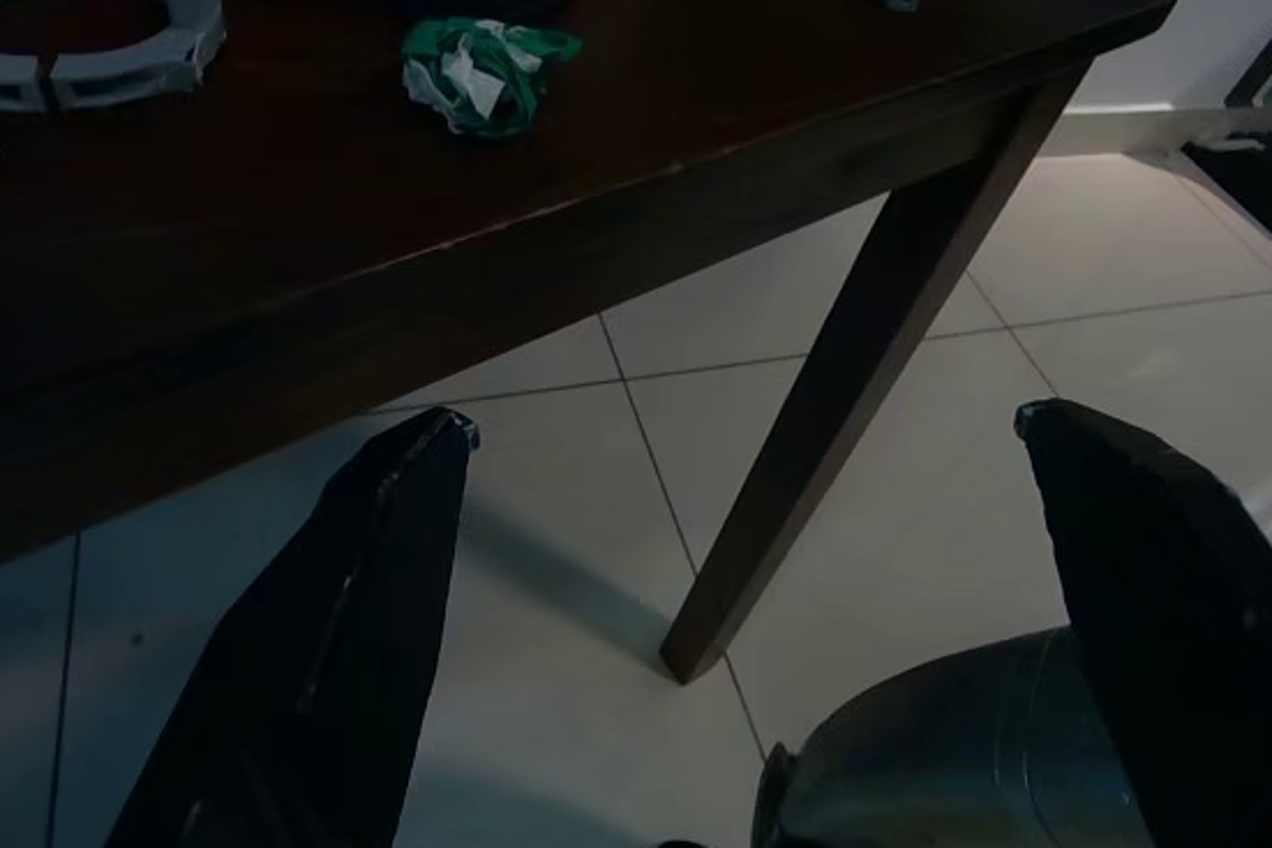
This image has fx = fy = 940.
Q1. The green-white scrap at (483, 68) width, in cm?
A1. Close to 3.9 cm.

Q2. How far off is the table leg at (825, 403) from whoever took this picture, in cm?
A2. Estimated at 59.1 cm.

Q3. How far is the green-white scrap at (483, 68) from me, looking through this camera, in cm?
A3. Somewhere near 24.3 cm.

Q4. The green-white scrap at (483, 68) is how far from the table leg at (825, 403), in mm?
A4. About 399 mm, straight-line.

